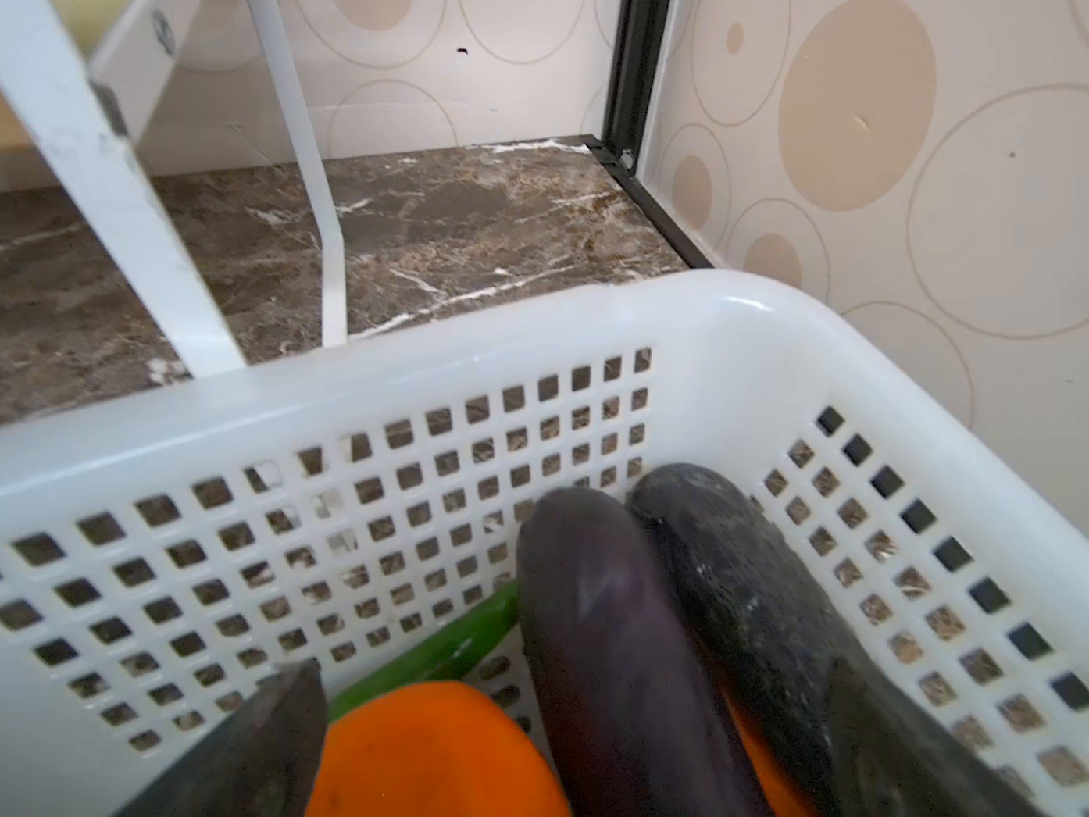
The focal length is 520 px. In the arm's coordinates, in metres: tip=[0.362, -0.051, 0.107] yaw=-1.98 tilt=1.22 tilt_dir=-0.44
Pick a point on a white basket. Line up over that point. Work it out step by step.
White basket: pixel (394, 387)
Going straight down, the gripper lands at: (554, 744)
Offset right in the image ≈ -0.043 m
Offset up in the image ≈ 0.059 m
Image right, in the arm's axes = (cos(yaw), sin(yaw)) = (cos(-1.98), sin(-1.98)) = (-0.398, -0.917)
Image up, in the arm's axes = (-sin(yaw), cos(yaw)) = (0.917, -0.398)
Move = offset right × image right + offset up × image up = -0.043 × (-0.398, -0.917) + 0.059 × (0.917, -0.398) = (0.071, 0.016) m
New position = tip + move = (0.362, -0.051) + (0.071, 0.016) = (0.433, -0.035) m
Distance to move = √(0.071² + 0.016²) = 0.073 m
Lined up to begin with (within 0.02 m)? 0.073 ≥ 0.02, so no
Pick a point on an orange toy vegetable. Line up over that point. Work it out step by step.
Orange toy vegetable: pixel (433, 768)
Going straight down, the gripper lands at: (554, 744)
Offset right in the image ≈ -0.027 m
Offset up in the image ≈ -0.005 m
Image right, in the arm's axes = (cos(yaw), sin(yaw)) = (cos(-1.98), sin(-1.98)) = (-0.398, -0.917)
Image up, in the arm's axes = (-sin(yaw), cos(yaw)) = (0.917, -0.398)
Move = offset right × image right + offset up × image up = -0.027 × (-0.398, -0.917) + (-0.005) × (0.917, -0.398) = (0.006, 0.027) m
New position = tip + move = (0.362, -0.051) + (0.006, 0.027) = (0.368, -0.024) m
Distance to move = √(0.006² + 0.027²) = 0.028 m
Lined up to begin with (within 0.02 m)? 0.028 ≥ 0.02, so no
